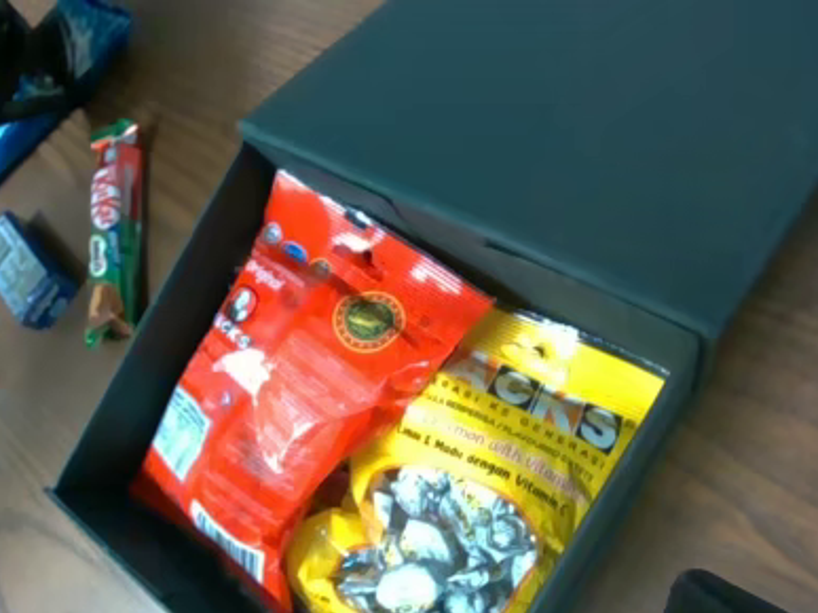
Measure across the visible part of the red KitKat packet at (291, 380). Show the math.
True size: about 14.7 cm
Edge pixels: (196, 527), (388, 233)
Apparent size = sqrt((388 - 196)^2 + (527 - 233)^2) = 351 px
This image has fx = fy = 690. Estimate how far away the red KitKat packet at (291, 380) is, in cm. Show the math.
Distance from the camera = focal length * true size / apparent size = 690 * 14.7 / 351 = 28.9 cm
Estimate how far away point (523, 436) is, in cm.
25.5
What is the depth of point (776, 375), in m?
0.257
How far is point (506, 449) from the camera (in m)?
0.254
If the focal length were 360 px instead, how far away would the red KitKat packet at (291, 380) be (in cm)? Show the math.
Distance from the camera = focal length * true size / apparent size = 360 * 14.7 / 351 = 15.1 cm
